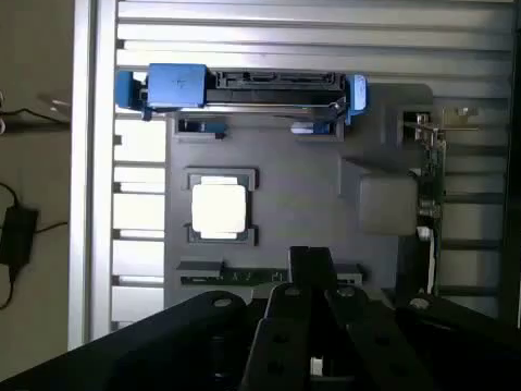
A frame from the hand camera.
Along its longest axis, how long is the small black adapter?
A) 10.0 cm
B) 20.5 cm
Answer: B)
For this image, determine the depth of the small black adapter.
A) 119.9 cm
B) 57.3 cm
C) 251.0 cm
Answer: A)
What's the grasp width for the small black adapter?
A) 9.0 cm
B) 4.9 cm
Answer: A)
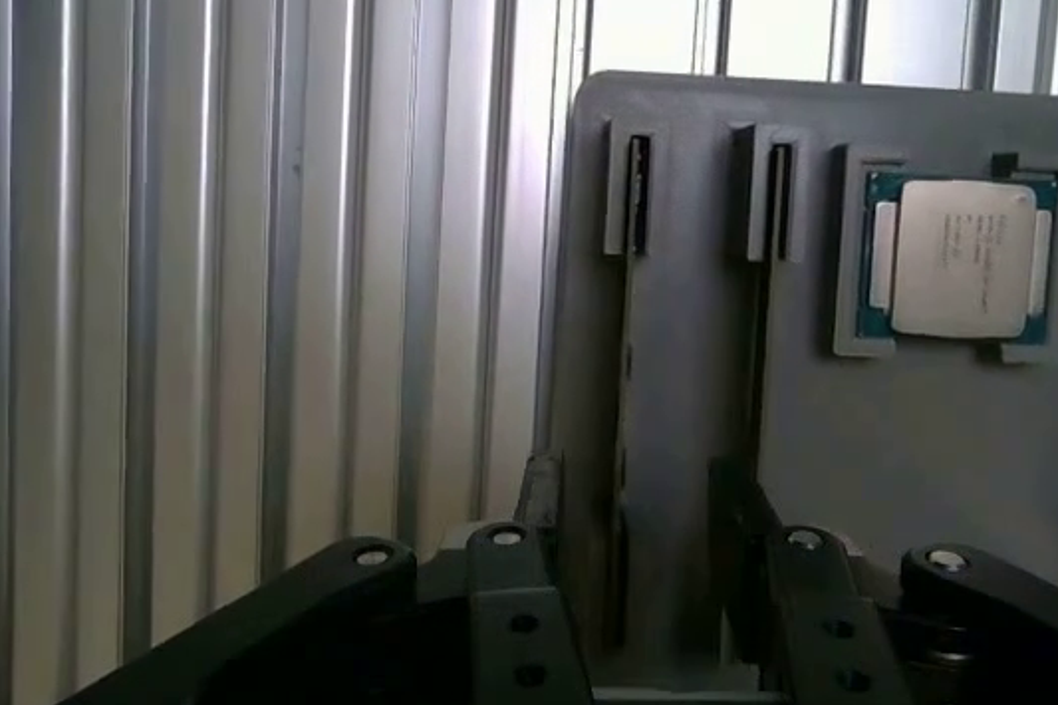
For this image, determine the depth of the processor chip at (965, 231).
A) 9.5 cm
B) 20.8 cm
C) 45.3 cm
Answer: B)
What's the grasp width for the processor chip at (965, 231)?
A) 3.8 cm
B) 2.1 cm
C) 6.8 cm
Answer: A)
